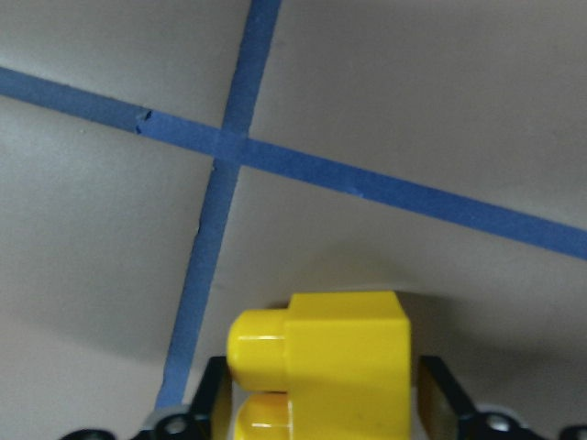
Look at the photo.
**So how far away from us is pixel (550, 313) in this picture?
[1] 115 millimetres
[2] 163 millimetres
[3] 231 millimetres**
2

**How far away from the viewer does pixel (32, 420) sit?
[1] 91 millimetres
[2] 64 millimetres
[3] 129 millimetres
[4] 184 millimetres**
4

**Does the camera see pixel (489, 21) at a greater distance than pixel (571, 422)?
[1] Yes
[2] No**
2

